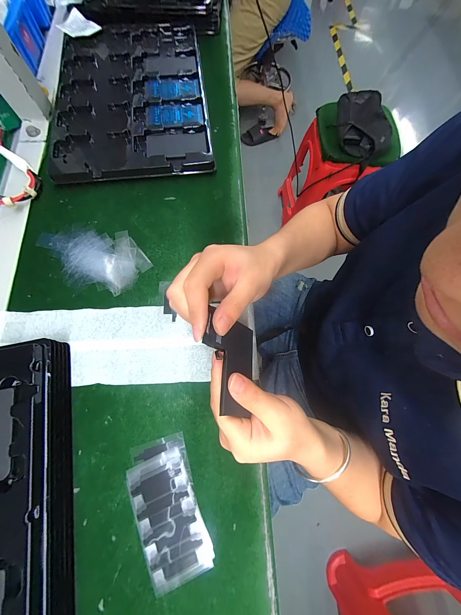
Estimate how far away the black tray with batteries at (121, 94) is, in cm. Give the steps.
Opposite edges: (49, 133), (210, 133)
True size ≈ 25.5 cm
Apparent size = 210 − 49 = 161 px
Focal length ≈ 230 px
Distance = focal length × true size ÷ apparent size = 230 × 25.5 ÷ 161 = 36.4 cm
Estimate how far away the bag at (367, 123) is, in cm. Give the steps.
Opposite edges: (365, 90), (365, 166)
True size ≈ 25.5 cm
Apparent size = 166 − 90 = 76 px
Distance = focal length × true size ÷ apparent size = 230 × 25.5 ÷ 76 = 77.2 cm
